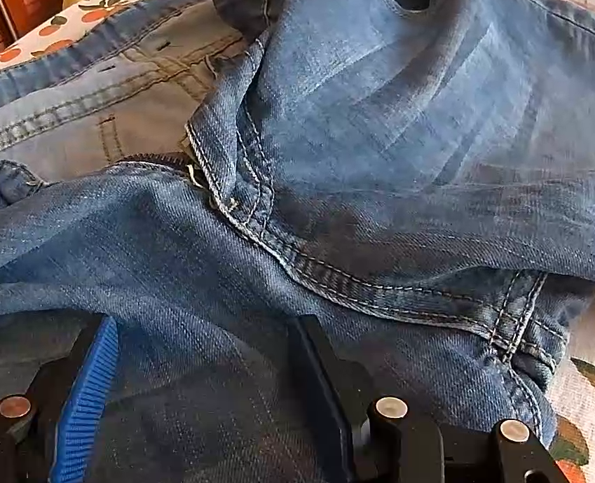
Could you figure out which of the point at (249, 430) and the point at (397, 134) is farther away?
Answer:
point at (397, 134)
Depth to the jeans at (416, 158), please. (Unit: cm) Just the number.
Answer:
16.9
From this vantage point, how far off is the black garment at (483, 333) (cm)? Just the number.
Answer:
Not found.
